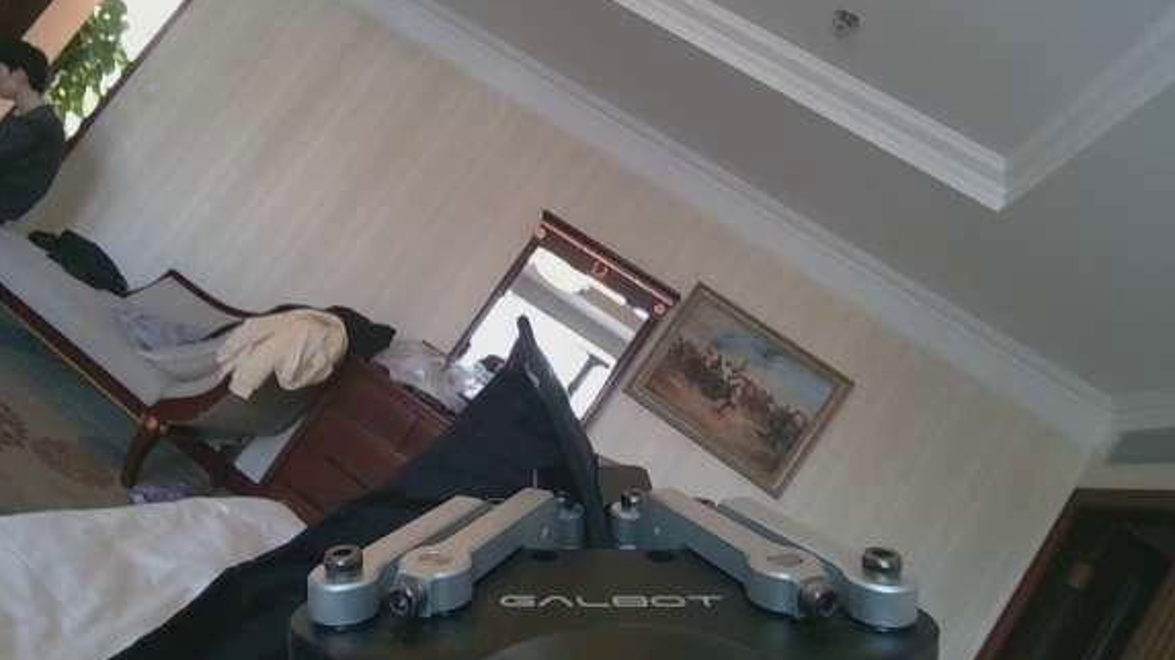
[request] i need the depth for the black garment seen at (9, 171)
Answer in a sentence.
[reply] The black garment seen at (9, 171) has a depth from the camera of 3.4 metres.
[request] What is the true length of the cloth seen at (296, 345), not its size in pixels? Answer in a sentence.
[reply] The longest visible dimension of the cloth seen at (296, 345) is 0.5 metres.
